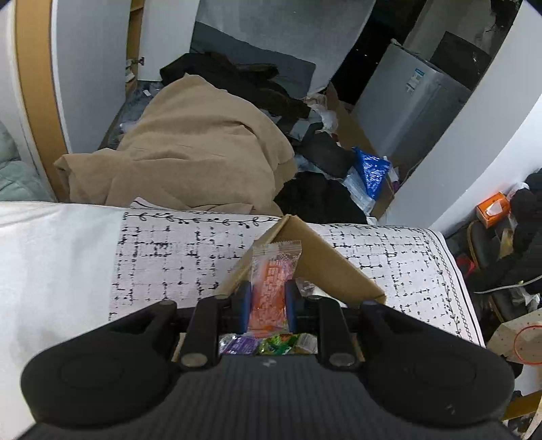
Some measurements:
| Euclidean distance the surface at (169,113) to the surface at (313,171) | 0.804m |
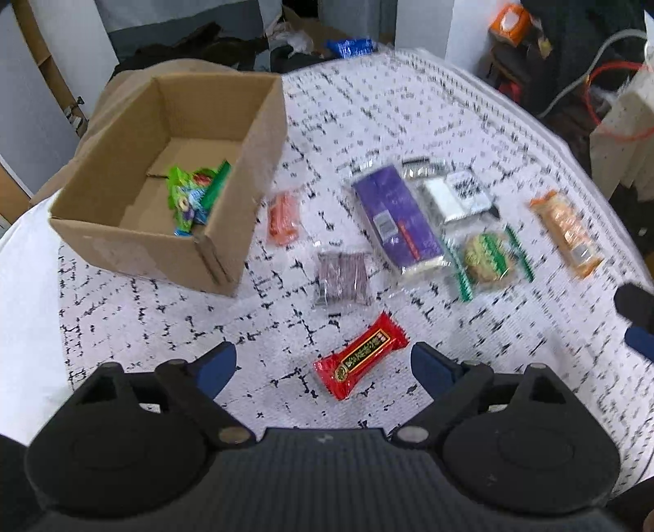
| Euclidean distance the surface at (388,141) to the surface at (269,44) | 1.272m |
